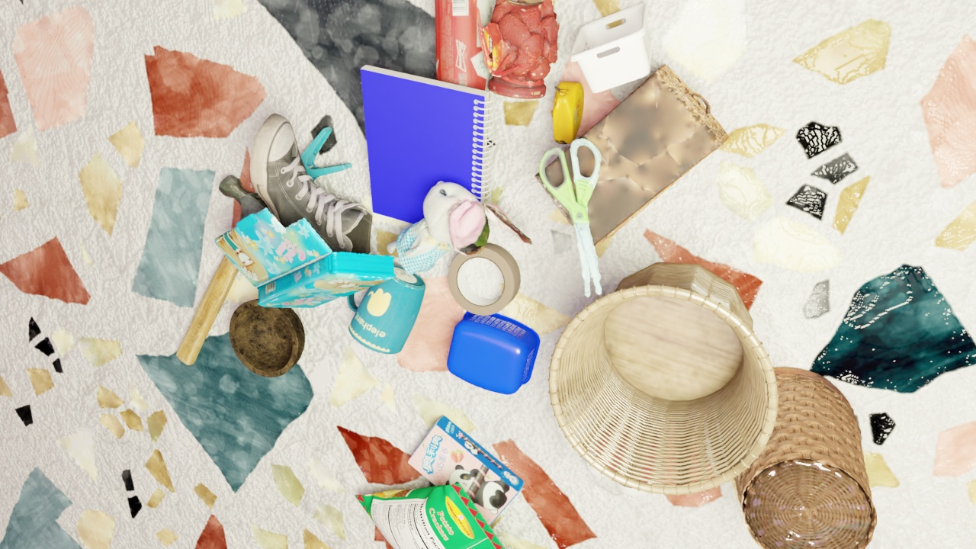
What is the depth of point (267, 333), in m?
1.035
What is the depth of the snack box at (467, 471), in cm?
102.2
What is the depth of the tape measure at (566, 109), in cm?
82.7
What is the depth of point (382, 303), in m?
0.930
